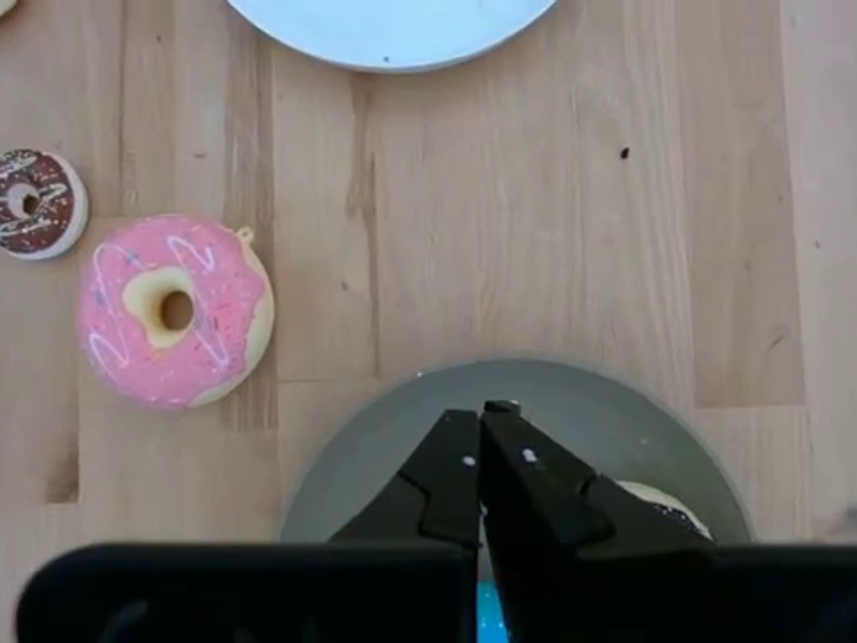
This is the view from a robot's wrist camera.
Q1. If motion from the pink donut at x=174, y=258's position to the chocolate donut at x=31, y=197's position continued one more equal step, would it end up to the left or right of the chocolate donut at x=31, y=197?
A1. left

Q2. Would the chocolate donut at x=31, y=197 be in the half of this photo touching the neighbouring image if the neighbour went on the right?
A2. no

